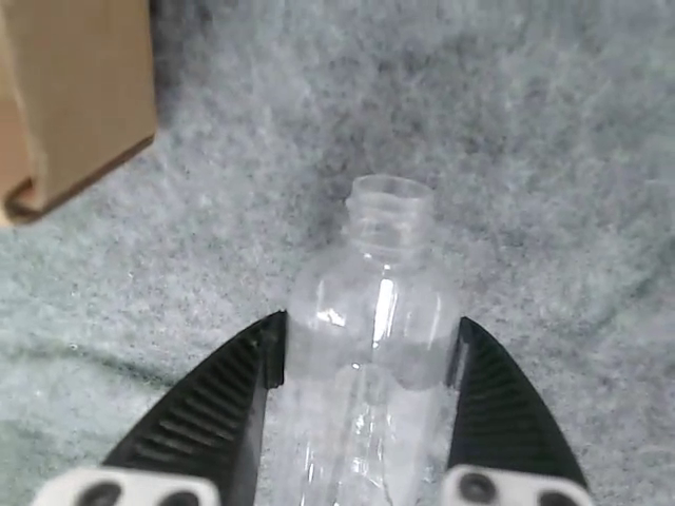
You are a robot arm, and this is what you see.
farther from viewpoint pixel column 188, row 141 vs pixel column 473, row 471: Pixel column 188, row 141
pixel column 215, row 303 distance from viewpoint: 140mm
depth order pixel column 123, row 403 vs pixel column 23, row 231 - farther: Pixel column 123, row 403
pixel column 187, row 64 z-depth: 117mm
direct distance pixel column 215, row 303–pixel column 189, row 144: 46mm
